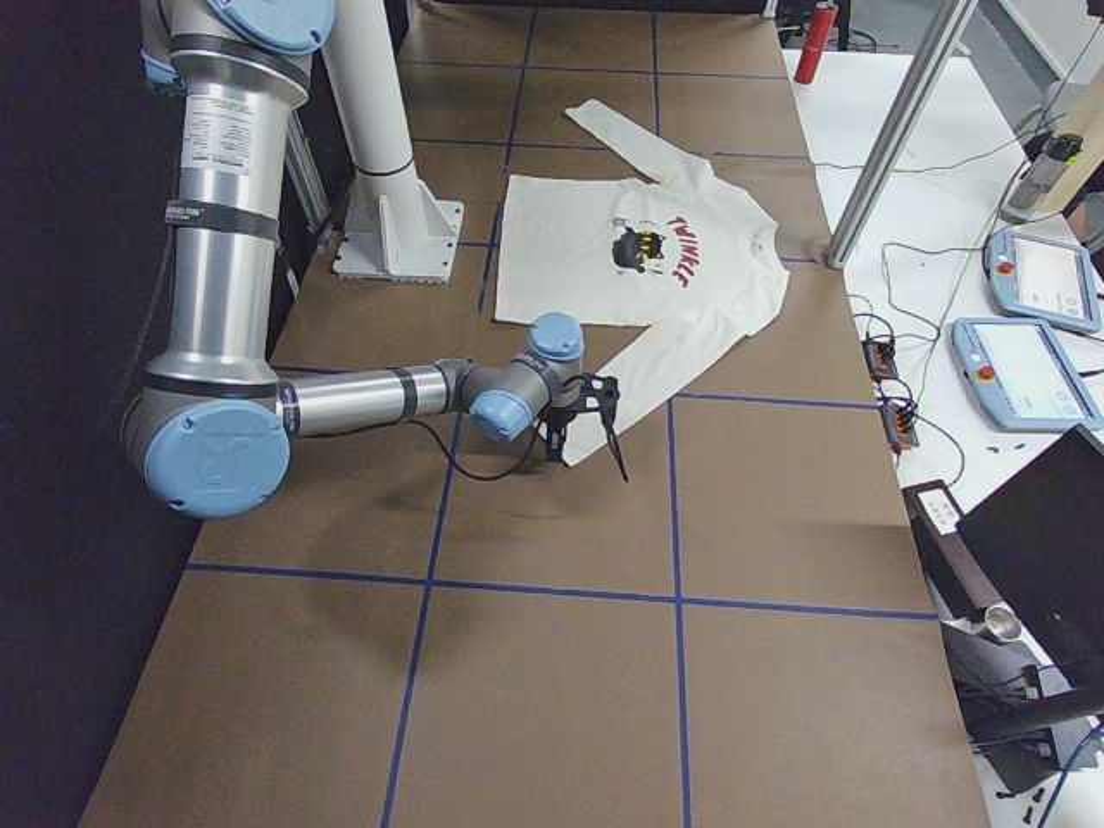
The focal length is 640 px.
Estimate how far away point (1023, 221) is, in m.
1.691
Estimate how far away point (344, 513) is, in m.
1.090
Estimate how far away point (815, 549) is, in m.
1.055
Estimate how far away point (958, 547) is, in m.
1.085
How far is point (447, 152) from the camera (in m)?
1.682
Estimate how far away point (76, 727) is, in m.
0.886
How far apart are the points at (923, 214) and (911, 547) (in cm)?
106.6
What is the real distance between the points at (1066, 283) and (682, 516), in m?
1.212
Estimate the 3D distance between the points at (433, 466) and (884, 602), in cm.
77.4
